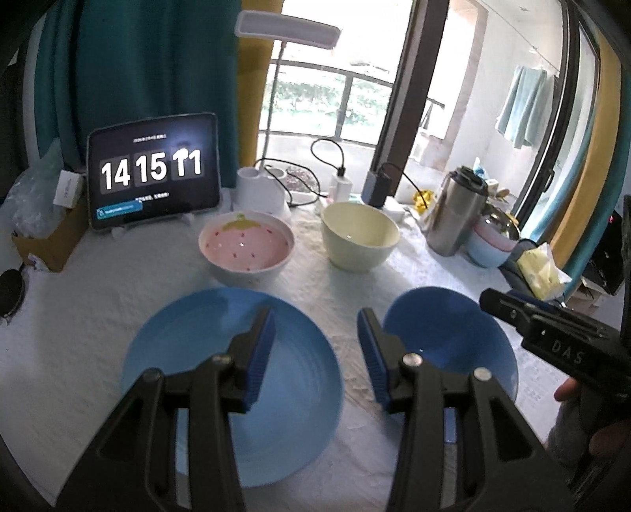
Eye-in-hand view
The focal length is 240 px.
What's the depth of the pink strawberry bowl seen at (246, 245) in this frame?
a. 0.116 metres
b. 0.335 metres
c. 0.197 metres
b
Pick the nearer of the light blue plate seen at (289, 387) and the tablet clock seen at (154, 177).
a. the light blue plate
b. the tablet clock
a
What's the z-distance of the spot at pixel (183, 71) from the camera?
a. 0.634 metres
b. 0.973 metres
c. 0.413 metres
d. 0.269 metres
d
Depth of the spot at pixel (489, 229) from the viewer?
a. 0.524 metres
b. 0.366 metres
b
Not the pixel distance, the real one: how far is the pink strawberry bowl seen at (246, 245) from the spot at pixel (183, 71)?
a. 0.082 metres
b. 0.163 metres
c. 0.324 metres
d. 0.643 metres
c
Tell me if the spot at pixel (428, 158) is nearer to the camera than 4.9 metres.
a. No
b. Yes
b
